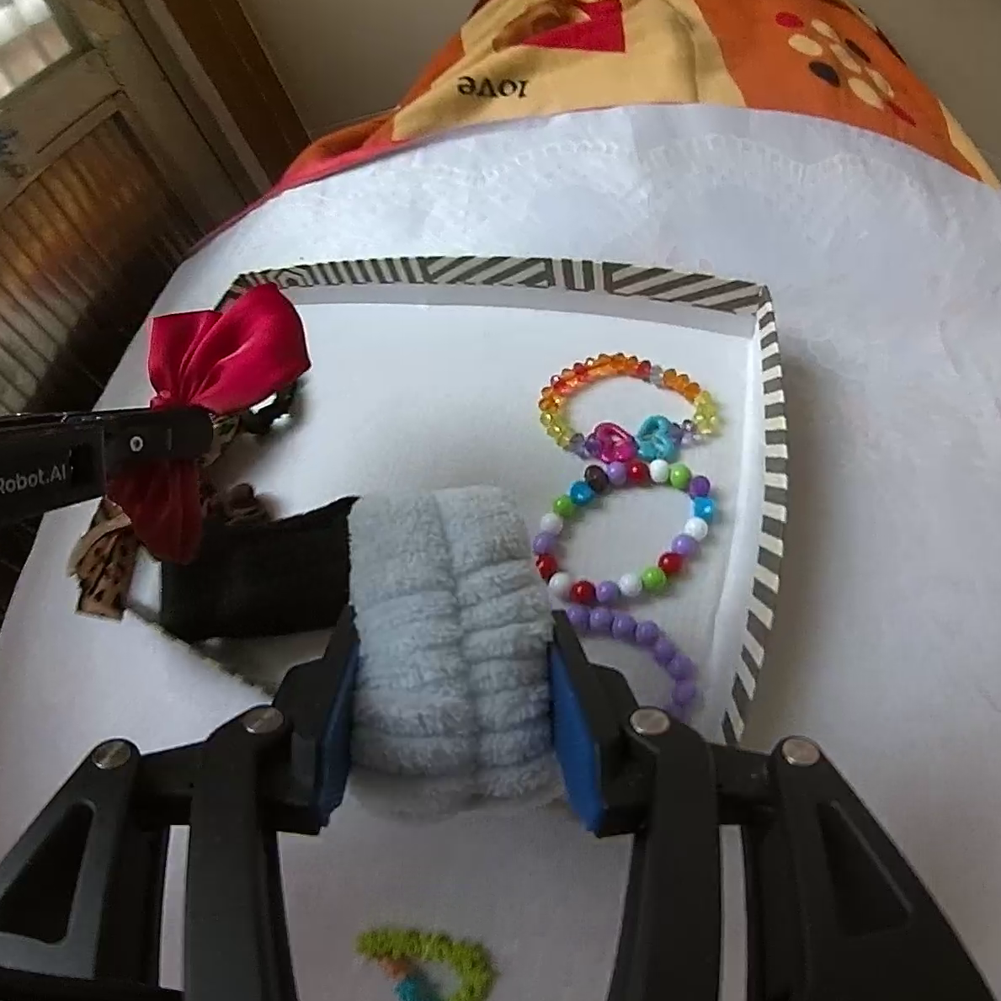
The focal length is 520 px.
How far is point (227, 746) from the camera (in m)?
0.066
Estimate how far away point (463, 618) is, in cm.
10.7
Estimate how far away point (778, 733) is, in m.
0.147
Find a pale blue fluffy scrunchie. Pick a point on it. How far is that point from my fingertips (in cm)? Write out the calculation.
Where the fingertips would meet: pixel (452, 631), depth ≈ 12.9 cm
Pale blue fluffy scrunchie: pixel (449, 588), depth ≈ 11.0 cm
Forward = object depth - fingertip depth = 11.0 - 12.9 = -1.9 cm
Right of the fingertips ≈ -0.1 cm
Down from the fingertips ≈ -1.5 cm
Distance = √(forward² + right² + down²) = √((-1.9)² + (-0.1)² + (-1.5)²) = 2.4 cm
